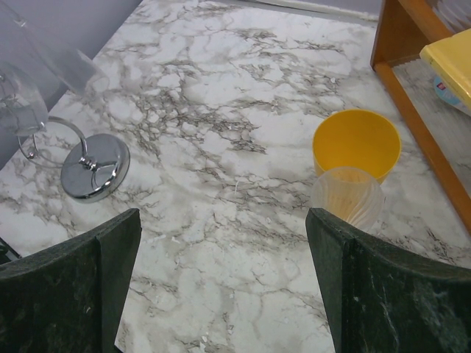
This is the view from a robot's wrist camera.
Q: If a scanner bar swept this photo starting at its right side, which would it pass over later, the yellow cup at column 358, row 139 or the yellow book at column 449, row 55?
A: the yellow cup
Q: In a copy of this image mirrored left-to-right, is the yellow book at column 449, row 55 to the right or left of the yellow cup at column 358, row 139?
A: left
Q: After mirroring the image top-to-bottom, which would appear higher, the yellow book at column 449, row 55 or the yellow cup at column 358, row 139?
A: the yellow cup
